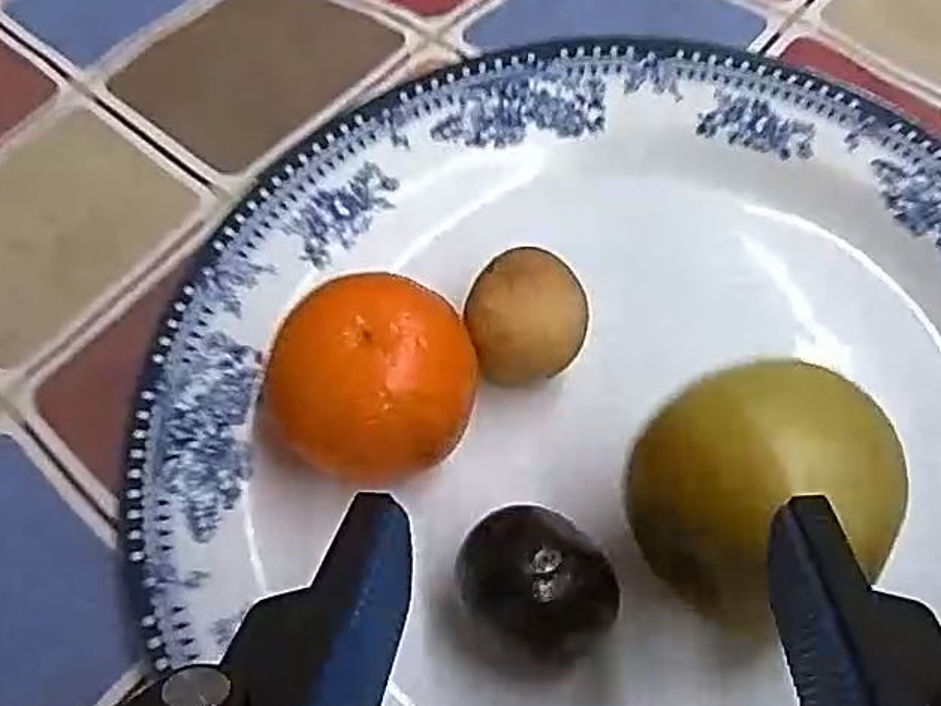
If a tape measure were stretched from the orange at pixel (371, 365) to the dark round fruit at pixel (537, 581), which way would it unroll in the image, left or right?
right
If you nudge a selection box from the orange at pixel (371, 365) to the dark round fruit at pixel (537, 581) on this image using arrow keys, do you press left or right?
right
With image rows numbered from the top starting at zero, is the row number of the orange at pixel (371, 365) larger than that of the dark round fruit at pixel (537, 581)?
no
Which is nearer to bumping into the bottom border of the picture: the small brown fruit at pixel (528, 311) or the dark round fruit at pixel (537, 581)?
the dark round fruit
